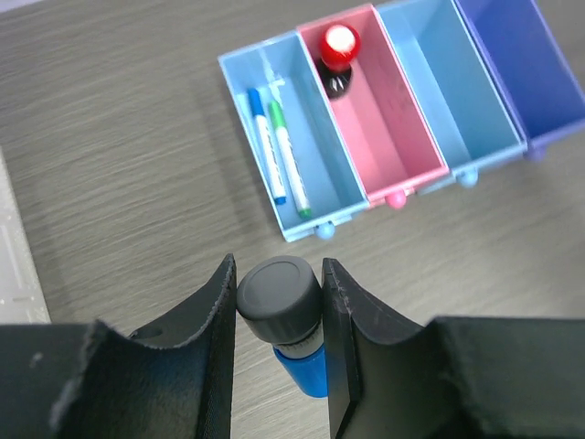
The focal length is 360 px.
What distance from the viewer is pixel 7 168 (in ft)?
1.17

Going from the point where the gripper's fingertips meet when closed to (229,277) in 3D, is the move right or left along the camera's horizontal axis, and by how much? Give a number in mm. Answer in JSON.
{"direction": "left", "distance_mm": 18}

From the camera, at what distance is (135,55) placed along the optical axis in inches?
15.07

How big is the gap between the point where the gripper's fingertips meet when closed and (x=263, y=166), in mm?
229

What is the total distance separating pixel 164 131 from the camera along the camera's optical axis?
1.218 feet

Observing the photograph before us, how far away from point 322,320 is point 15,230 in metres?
0.34

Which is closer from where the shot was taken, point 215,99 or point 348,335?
point 348,335

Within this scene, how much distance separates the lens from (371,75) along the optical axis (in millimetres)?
369

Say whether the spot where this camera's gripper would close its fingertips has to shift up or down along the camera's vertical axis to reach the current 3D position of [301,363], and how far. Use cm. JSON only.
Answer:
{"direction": "down", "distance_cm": 3.9}

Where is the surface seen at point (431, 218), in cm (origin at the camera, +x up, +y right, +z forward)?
(0.4, 14.3, 37.1)

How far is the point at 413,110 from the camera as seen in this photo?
31.4cm

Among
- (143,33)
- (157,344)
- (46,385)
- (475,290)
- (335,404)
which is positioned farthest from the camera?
(143,33)

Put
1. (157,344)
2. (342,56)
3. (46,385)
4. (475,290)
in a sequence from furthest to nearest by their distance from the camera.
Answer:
(475,290)
(342,56)
(157,344)
(46,385)

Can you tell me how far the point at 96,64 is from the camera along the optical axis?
0.38 m

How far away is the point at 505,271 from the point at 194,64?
39.2 centimetres

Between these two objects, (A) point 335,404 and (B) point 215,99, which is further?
(B) point 215,99

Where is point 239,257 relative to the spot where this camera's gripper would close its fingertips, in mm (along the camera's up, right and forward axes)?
(-17, -49, 206)

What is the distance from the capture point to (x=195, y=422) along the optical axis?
7.1 cm

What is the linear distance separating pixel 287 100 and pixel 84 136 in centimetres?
21.3

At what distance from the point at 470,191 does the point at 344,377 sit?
0.35 m

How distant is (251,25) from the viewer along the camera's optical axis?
0.40 metres

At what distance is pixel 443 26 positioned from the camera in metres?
0.35

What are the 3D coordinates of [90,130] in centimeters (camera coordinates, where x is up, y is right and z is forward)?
(9.4, -20.9, 36.7)

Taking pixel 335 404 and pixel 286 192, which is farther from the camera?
pixel 286 192

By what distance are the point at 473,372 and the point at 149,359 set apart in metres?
0.04

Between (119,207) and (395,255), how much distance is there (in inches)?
11.08

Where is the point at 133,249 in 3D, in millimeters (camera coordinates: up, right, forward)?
(-27, -157, 351)
